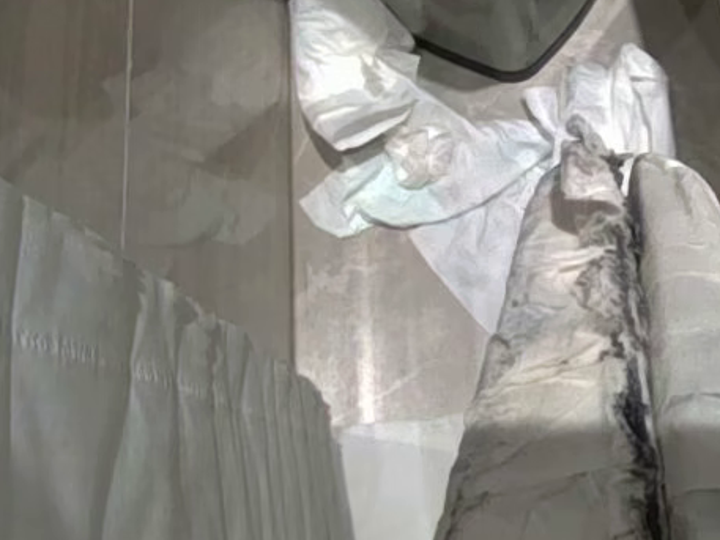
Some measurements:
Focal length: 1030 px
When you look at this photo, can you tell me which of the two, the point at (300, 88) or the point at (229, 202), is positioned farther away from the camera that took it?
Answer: That's the point at (300, 88).
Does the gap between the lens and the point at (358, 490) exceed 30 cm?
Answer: Yep
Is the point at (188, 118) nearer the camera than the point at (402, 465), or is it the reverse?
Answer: The point at (188, 118) is in front.
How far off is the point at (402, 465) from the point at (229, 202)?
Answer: Somewhere around 21.0 cm.
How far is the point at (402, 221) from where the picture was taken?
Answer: Somewhere near 72.4 cm.
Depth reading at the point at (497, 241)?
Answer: Approximately 70.6 cm.
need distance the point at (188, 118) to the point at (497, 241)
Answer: It comes to 24.5 cm.
